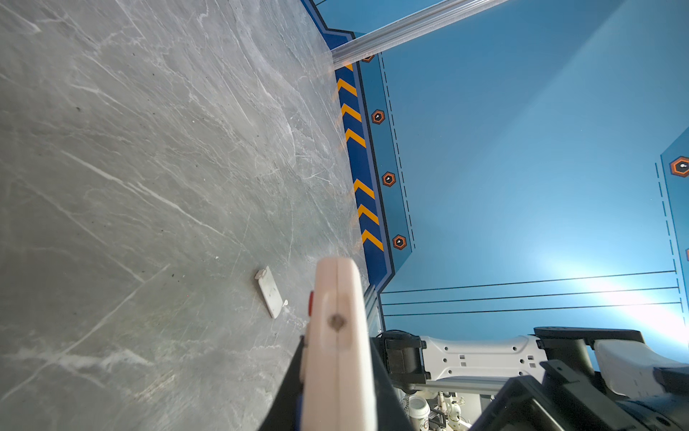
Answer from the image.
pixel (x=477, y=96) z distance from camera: 70.3 centimeters
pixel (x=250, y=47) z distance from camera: 34.1 centimeters
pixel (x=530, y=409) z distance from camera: 15.2 centimeters
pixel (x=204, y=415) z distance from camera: 19.6 centimeters
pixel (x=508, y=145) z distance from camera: 68.0 centimeters
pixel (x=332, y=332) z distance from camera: 6.2 centimeters
